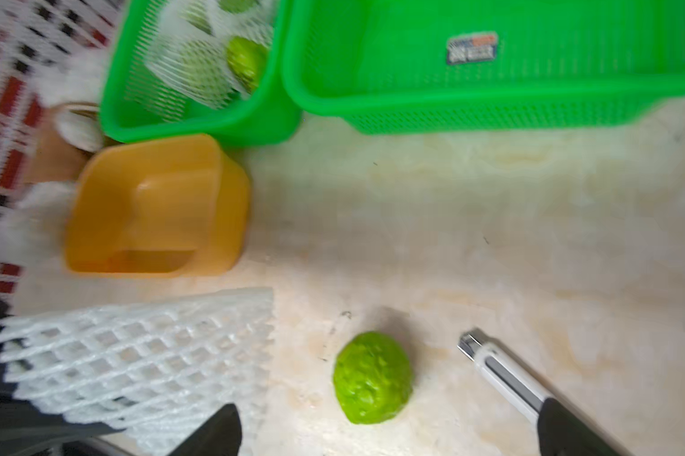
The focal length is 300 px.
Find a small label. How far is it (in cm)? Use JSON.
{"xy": [471, 47], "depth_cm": 33.9}
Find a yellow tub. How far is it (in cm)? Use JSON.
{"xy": [160, 214], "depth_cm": 42.8}
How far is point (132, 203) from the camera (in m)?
0.449
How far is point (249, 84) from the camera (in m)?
0.376
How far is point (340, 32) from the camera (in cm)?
35.0
